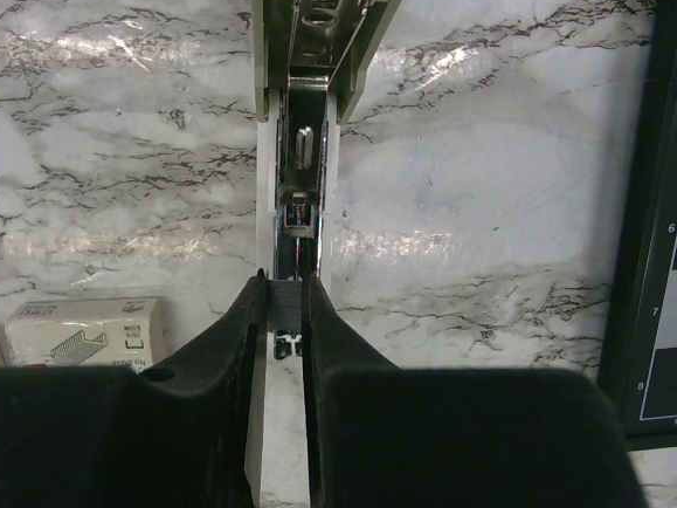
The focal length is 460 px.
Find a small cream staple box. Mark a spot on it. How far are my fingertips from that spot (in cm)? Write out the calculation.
Where the fingertips would meet: pixel (287, 290), depth ≈ 14.9 cm
Small cream staple box: pixel (96, 331), depth ≈ 17.2 cm
Forward = object depth - fingertip depth = 17.2 - 14.9 = 2.3 cm
Right of the fingertips ≈ -7.3 cm
Down from the fingertips ≈ 1.9 cm
Total distance = sqrt(forward^2 + right^2 + down^2) = sqrt(2.3^2 + (-7.3)^2 + 1.9^2) = 7.9 cm
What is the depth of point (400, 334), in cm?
20.1
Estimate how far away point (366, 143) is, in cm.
17.6
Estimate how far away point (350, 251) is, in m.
0.188
